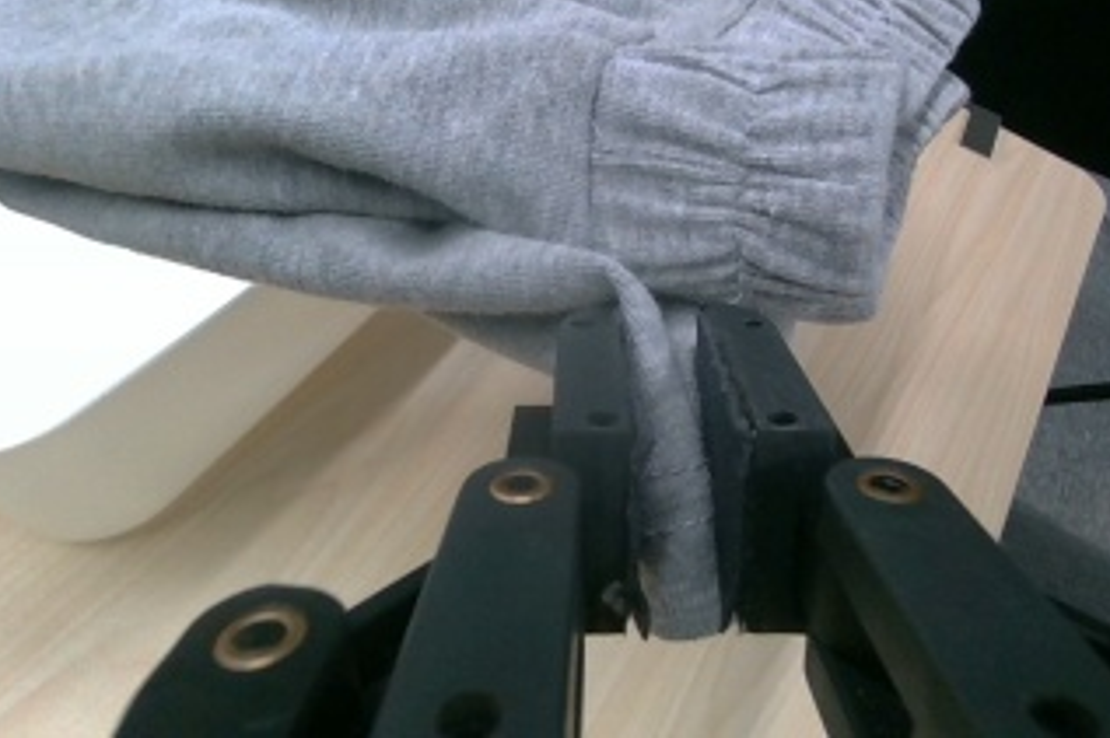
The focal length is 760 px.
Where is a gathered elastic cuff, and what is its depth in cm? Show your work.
Location: (740, 134)
Endpoints: (594, 170), (887, 190)
Size in pixels = sqrt((887 - 594)^2 + (190 - 170)^2) = 294 px
True size ≈ 4.6 cm
Distance = focal length * true size / size in pixels = 760 * 4.6 / 294 = 11.9 cm
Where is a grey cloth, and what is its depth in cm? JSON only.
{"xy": [488, 113], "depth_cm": 11.9}
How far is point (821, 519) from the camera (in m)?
0.073
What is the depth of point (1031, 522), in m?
0.434
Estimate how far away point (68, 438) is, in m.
0.205
